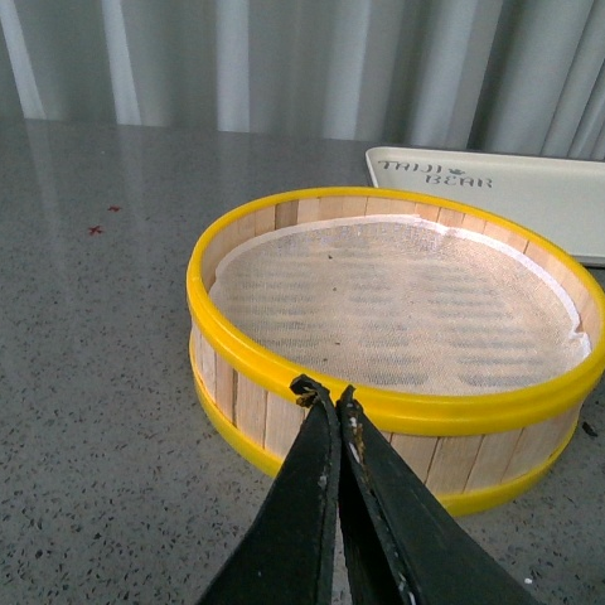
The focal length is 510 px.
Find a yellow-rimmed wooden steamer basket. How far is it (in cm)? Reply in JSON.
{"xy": [478, 448], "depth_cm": 19.6}
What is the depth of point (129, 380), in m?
0.280
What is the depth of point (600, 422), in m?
0.271
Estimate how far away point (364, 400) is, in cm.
18.6
